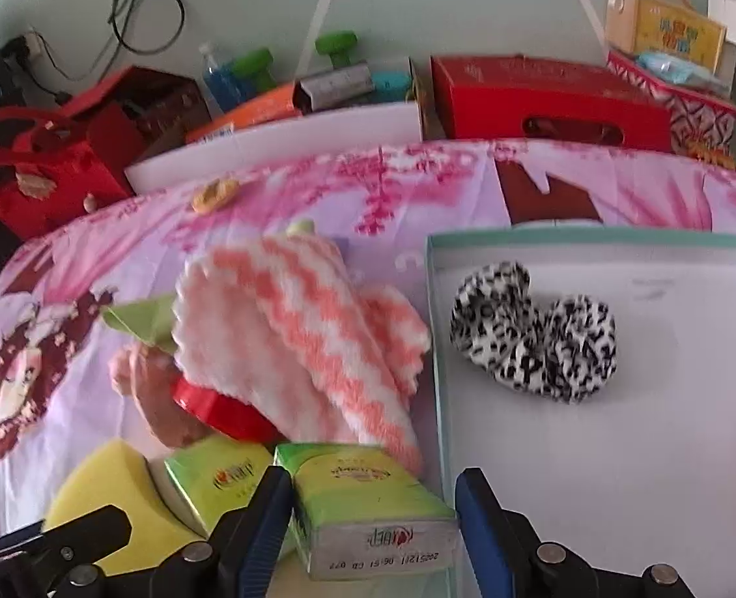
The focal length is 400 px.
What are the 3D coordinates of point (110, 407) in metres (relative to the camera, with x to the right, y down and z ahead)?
(-0.176, 0.066, 0.225)

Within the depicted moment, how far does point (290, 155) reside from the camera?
0.468 meters

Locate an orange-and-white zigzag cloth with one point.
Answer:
(297, 328)

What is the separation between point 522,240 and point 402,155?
0.674 feet

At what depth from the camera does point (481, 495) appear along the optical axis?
9.0 centimetres

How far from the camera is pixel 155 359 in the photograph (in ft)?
0.578

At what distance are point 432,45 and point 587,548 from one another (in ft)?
2.508

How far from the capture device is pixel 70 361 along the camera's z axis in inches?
10.53

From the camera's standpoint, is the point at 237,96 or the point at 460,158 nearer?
the point at 460,158

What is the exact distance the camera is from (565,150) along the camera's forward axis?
0.379 metres

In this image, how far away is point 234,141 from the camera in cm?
46.2

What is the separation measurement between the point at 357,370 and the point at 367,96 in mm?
514

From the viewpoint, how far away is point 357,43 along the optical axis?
60.0 cm

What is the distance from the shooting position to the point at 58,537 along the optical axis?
94mm

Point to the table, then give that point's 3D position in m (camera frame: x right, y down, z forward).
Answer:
(656, 185), at (0.286, -0.130, 0.318)

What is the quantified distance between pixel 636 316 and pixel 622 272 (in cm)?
4.1

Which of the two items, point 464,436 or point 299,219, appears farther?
point 299,219

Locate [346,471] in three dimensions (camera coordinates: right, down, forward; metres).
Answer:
(-0.007, 0.052, 0.112)

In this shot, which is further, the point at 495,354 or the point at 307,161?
the point at 307,161
